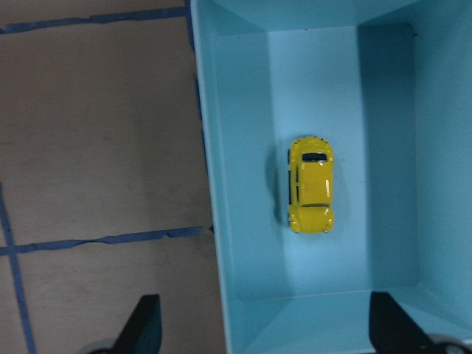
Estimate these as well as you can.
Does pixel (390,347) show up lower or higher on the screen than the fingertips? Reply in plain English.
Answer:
Pixel (390,347) is lower in the camera image.
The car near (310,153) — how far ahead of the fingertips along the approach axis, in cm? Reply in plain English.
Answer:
The approach depth from the fingertips to the car near (310,153) is about 19.7 cm.
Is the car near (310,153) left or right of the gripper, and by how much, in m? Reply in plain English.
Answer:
The left-right offset of the car near (310,153) with respect to the end effector is 0.063 m right.
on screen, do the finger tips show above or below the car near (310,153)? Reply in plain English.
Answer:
In the image, the finger tips are below the car near (310,153).
